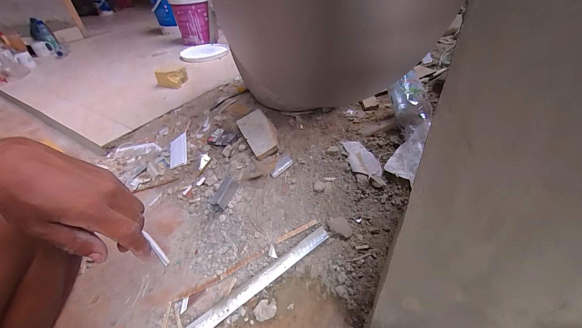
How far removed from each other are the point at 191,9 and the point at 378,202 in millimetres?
1649

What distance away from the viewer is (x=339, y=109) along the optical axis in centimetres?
90.2

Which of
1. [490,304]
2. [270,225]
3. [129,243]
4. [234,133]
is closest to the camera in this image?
[490,304]

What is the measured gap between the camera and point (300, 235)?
0.573 metres

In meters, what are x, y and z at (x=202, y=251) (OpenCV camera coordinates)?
(-0.203, 0.201, 0.581)

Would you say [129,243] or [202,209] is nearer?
[129,243]

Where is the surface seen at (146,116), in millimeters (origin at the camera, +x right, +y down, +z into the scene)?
(-572, -190, 999)

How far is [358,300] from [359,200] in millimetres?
234

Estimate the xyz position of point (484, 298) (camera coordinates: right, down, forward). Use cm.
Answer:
(16.0, 11.1, 20.8)

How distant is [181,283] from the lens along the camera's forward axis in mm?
534

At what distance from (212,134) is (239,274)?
0.499 meters

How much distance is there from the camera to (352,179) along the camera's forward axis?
0.654 m

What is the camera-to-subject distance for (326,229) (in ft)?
1.906

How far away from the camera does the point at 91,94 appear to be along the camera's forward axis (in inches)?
47.36

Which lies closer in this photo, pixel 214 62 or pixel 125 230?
pixel 125 230

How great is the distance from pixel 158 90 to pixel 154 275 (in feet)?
3.091

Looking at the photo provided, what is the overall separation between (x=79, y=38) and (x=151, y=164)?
196.7 centimetres

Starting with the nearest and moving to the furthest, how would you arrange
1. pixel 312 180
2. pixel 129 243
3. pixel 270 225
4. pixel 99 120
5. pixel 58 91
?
pixel 129 243 → pixel 270 225 → pixel 312 180 → pixel 99 120 → pixel 58 91

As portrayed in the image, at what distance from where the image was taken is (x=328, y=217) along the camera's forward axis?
0.592 metres

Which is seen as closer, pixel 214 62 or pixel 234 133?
pixel 234 133

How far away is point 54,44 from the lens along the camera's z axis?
170.2 centimetres

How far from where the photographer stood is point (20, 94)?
1.266m

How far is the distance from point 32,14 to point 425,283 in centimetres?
283.8
